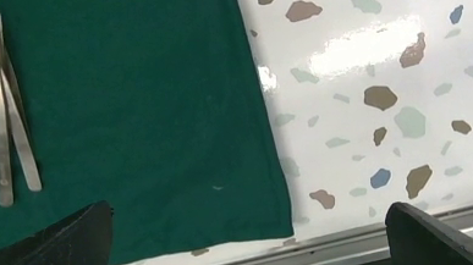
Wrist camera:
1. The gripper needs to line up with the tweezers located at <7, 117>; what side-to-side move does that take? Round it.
left by 16 cm
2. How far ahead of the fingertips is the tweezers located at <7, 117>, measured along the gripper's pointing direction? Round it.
around 14 cm
